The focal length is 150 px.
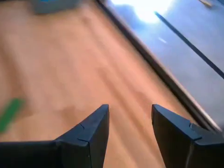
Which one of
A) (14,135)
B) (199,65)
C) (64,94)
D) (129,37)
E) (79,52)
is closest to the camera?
(14,135)

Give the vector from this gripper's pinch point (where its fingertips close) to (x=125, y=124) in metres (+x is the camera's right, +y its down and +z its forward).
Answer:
(0.016, 0.074, 0.234)

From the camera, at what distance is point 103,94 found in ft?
1.238

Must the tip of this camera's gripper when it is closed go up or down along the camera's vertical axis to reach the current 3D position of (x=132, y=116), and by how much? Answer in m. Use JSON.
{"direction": "down", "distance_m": 0.057}

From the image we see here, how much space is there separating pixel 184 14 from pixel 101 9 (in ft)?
6.466

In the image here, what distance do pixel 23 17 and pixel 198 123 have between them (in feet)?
1.934

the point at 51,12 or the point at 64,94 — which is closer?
the point at 64,94

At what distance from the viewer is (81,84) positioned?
385 millimetres

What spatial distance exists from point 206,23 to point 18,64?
2359mm

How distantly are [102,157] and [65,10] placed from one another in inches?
21.89

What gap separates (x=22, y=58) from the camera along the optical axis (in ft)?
1.336

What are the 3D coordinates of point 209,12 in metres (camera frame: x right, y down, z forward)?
(1.429, -1.052, 2.156)

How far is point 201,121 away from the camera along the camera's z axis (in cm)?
35.4

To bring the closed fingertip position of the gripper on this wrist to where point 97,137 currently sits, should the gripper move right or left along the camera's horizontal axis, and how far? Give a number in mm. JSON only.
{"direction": "left", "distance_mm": 22}

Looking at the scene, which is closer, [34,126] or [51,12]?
[34,126]

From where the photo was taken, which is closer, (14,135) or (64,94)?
(14,135)

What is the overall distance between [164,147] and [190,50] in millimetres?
1876

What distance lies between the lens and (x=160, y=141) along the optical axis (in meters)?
0.089

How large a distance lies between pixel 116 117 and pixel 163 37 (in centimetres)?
163.6

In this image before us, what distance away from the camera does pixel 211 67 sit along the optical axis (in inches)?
63.04

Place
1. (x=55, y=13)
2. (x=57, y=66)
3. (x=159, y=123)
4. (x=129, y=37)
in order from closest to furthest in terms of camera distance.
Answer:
(x=159, y=123)
(x=57, y=66)
(x=129, y=37)
(x=55, y=13)

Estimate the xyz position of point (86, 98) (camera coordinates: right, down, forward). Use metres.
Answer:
(-0.060, 0.034, 0.367)

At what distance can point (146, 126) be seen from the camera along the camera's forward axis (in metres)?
0.345

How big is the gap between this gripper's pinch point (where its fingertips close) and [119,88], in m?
0.280

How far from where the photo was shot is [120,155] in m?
0.309

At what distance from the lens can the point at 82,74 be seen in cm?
40.0

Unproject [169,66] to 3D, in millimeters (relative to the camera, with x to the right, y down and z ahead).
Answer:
(575, -176, 1504)
